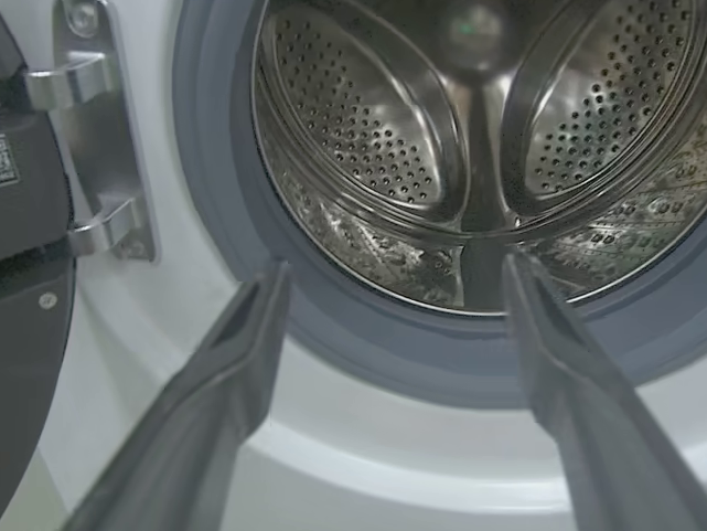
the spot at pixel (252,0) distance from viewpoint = 25 cm.
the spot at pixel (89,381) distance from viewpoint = 37 cm.
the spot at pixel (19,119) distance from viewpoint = 24 cm.
